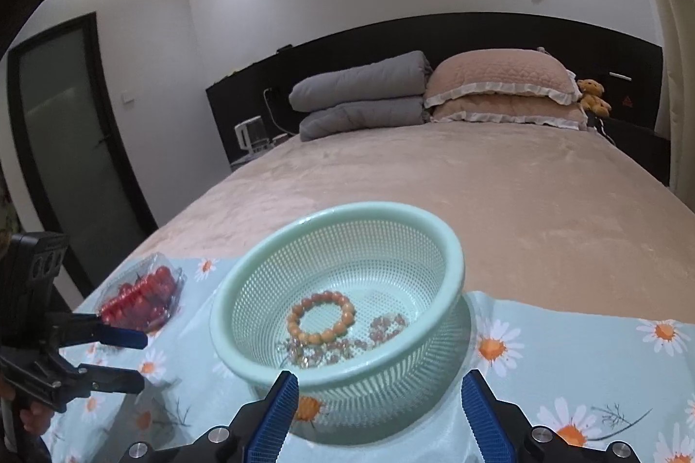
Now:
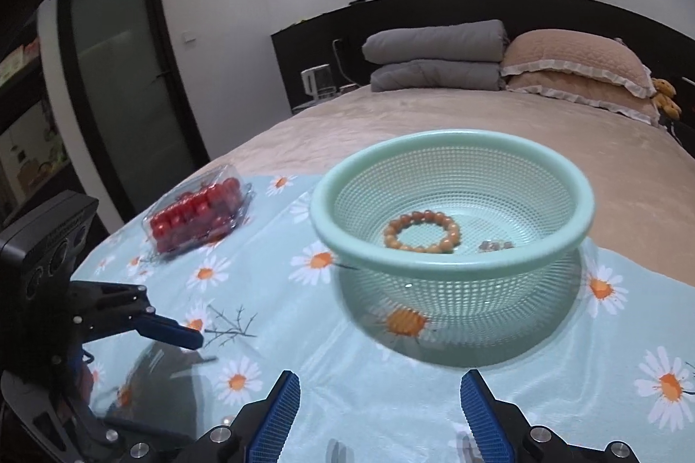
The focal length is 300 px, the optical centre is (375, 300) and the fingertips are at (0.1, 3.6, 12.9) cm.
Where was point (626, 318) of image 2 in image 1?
[518, 376]
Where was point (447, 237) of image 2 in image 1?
[340, 319]
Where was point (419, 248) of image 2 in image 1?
[315, 335]
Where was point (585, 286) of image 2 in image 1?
[473, 351]
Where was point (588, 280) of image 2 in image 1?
[478, 343]
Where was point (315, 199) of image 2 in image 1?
[214, 310]
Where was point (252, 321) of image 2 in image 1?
[188, 412]
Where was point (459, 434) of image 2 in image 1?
out of view
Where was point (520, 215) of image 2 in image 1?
[414, 281]
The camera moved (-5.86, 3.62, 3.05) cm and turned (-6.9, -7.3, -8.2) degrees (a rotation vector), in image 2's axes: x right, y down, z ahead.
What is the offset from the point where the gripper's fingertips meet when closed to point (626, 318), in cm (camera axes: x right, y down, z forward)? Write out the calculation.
Match in image 1: (518, 376)
Lens distortion: too large to triangulate
Estimated depth ≈ 16.1 cm
Right of the camera ≈ 18.2 cm
Down from the camera ≈ 1.3 cm
Offset = (right, down, depth) − fingertips = (18.2, 1.3, 16.1) − (0.1, 3.6, 12.9) = (18.1, -2.3, 3.2) cm
Would the fingertips close on that exact spot? no
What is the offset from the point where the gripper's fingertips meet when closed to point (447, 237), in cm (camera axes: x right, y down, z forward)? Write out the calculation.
Match in image 1: (340, 319)
Lens distortion: small
With the camera's turn undone = (340, 319) rotated by (6.9, 7.3, 8.2) degrees = (379, 280)
Disparity in x = 379 − 447 = -68 px
Pixels from centre = 379 − 375 = 4 px
Depth = (focal length × move right − pixels from centre × move ahead) / disparity = (300 × (-5.86) − 4 × 3.05) / (-68) = (-1758 − 12.2) / (-68) = -1770.2 / (-68) = 26.0 cm
Right of the camera ≈ 6.4 cm
Down from the camera ≈ -5.7 cm
Offset = (right, down, depth) − fingertips = (6.4, -5.7, 26.0) − (0.1, 3.6, 12.9) = (6.3, -9.3, 13.1) cm
Would the fingertips close on that exact spot? no
